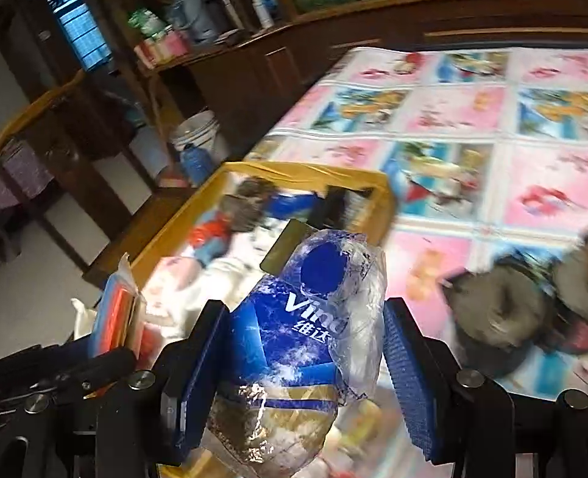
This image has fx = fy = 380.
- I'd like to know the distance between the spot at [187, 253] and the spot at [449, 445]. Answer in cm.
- Roughly 39.2 cm.
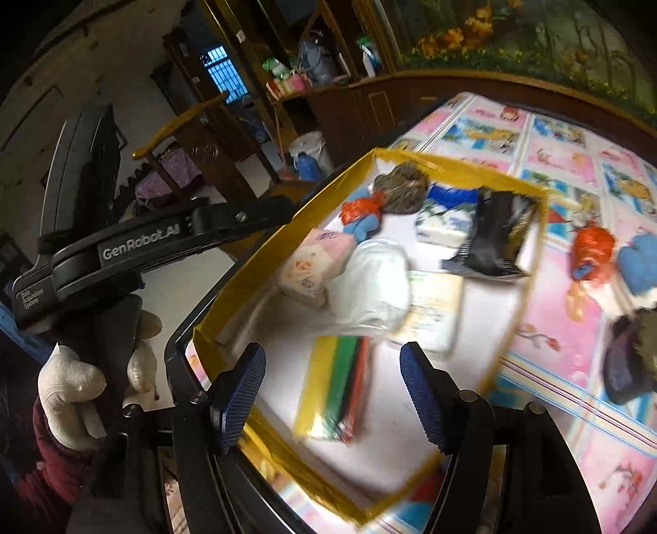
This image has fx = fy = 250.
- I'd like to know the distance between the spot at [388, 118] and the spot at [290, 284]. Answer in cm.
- Roughly 143.3 cm.
